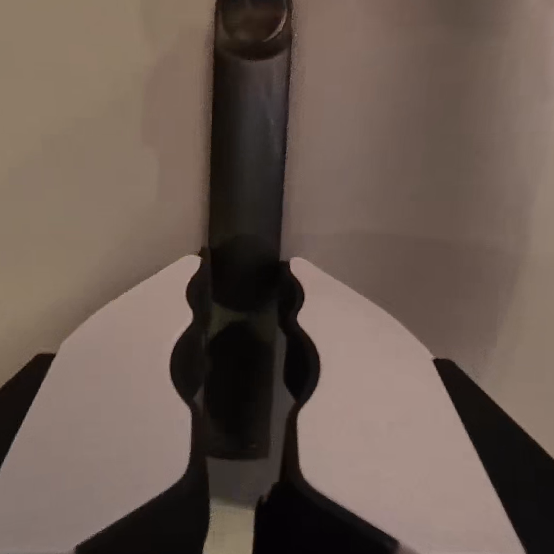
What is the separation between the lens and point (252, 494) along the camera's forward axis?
15.5 cm

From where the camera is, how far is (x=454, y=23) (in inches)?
5.43

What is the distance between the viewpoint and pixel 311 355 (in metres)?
0.096

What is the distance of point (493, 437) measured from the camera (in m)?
0.081

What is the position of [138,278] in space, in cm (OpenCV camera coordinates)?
(-4.0, 0.1, 14.9)

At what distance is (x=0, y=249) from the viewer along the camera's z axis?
0.149 meters

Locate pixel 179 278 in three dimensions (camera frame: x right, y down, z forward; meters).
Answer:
(-0.022, 0.001, 0.114)

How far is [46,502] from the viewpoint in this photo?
0.066 metres

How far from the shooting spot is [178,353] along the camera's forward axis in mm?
95

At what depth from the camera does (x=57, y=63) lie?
14.2 centimetres

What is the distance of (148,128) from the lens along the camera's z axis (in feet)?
0.471
